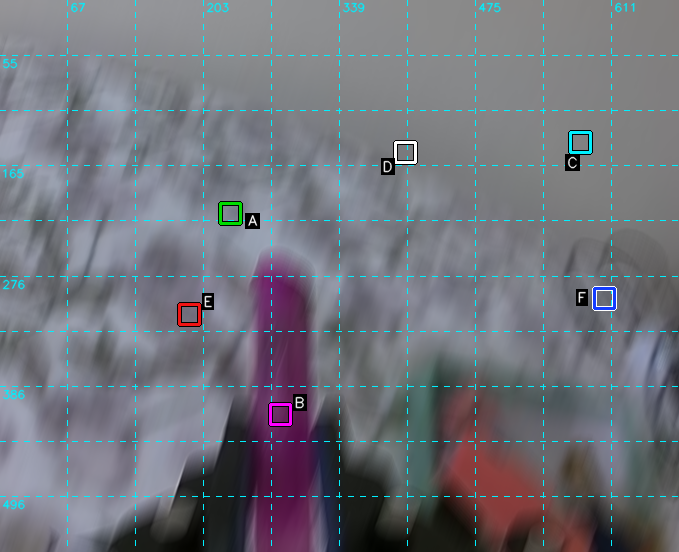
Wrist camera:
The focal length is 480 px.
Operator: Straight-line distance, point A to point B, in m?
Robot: It comes to 0.240 m.
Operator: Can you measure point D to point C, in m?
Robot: Straight line: 0.201 m.
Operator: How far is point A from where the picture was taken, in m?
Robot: It's about 0.335 m away.
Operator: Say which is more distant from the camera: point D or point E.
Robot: Looks like point D.
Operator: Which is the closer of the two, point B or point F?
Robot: Point B is closest.
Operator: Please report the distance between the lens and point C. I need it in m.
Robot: It's about 0.463 m away.
